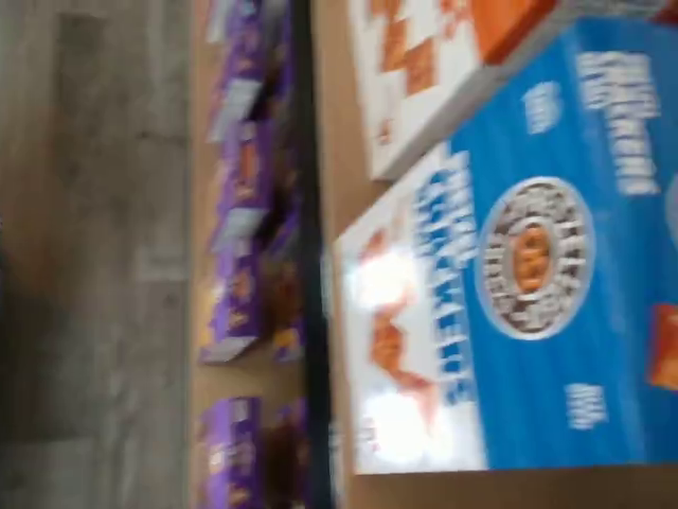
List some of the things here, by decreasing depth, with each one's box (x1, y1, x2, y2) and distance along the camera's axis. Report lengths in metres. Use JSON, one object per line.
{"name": "purple snack box", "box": [209, 0, 266, 142], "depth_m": 0.956}
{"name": "purple snack box", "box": [268, 209, 305, 363], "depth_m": 0.955}
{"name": "purple snack box", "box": [278, 399, 309, 508], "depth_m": 0.900}
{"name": "purple snack box", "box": [213, 121, 272, 251], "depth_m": 0.885}
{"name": "purple snack box", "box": [201, 239, 261, 364], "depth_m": 0.827}
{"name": "purple snack box", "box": [207, 398, 263, 509], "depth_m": 0.780}
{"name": "orange and white box", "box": [349, 0, 674, 180], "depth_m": 0.362}
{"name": "orange and white box", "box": [336, 145, 486, 474], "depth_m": 0.304}
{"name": "blue cracker box", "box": [417, 18, 678, 469], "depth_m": 0.219}

